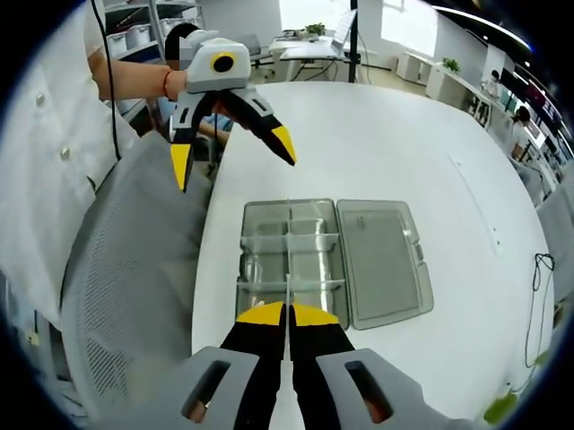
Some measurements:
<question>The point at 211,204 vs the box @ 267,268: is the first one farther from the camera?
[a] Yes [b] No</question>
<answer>[a] Yes</answer>
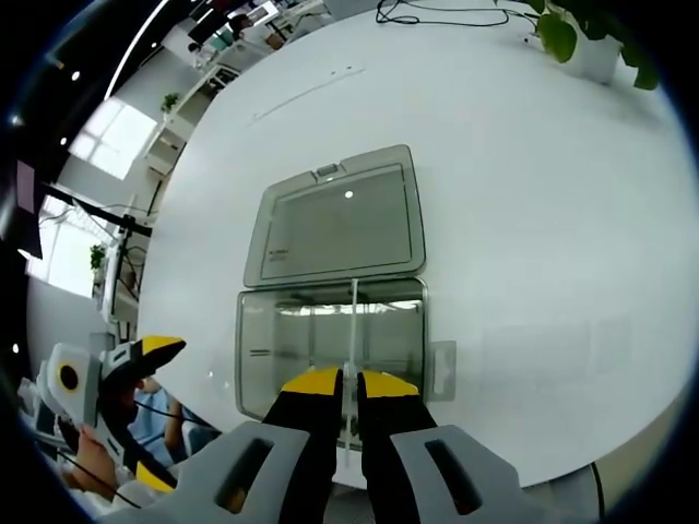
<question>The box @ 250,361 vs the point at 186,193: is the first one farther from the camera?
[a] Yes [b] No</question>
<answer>[b] No</answer>
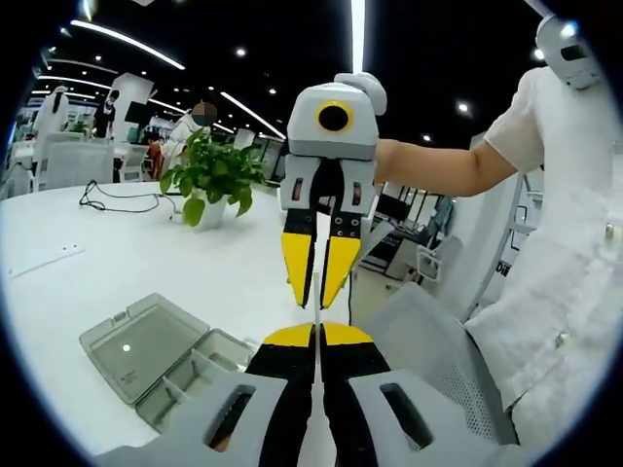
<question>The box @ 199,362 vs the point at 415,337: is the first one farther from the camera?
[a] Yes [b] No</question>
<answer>[b] No</answer>
